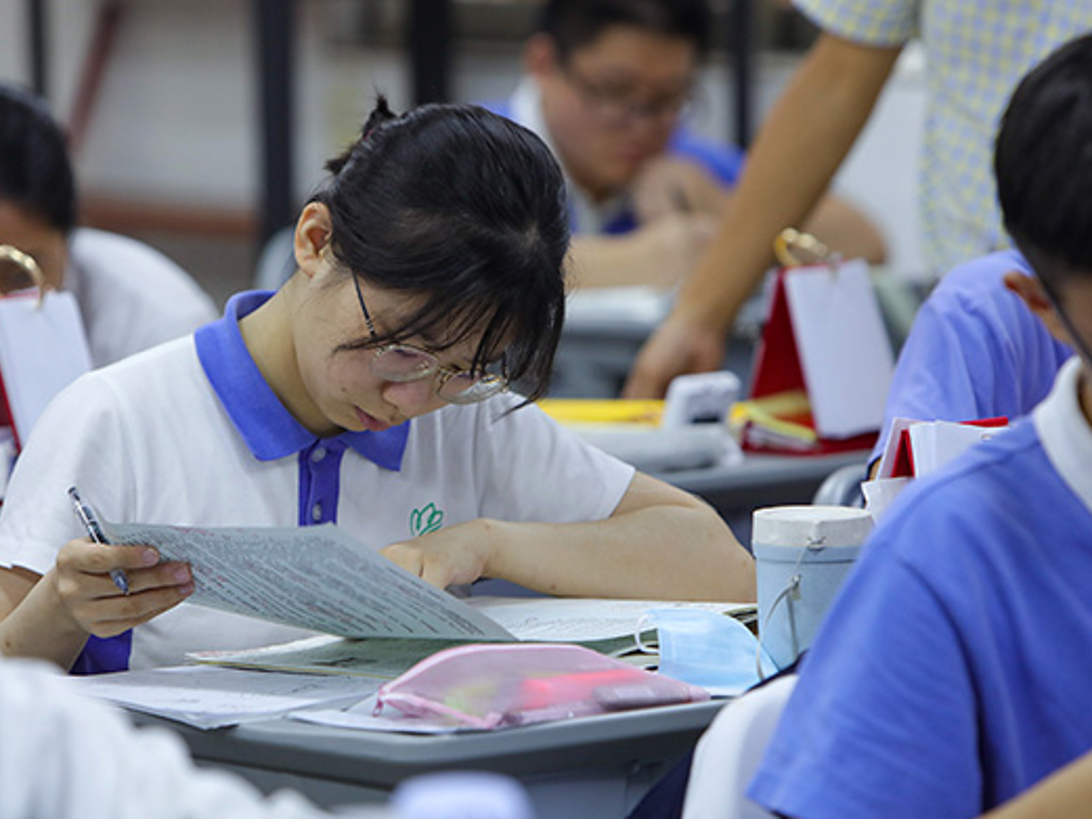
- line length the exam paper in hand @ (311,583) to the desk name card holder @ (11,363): 2.1 ft
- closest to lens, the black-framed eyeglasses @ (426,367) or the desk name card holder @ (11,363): The black-framed eyeglasses
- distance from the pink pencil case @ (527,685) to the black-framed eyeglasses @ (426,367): 1.0 ft
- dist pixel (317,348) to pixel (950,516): 1.9 ft
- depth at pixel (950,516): 5.0 ft
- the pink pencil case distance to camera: 5.5 ft
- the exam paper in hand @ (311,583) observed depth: 5.9 ft
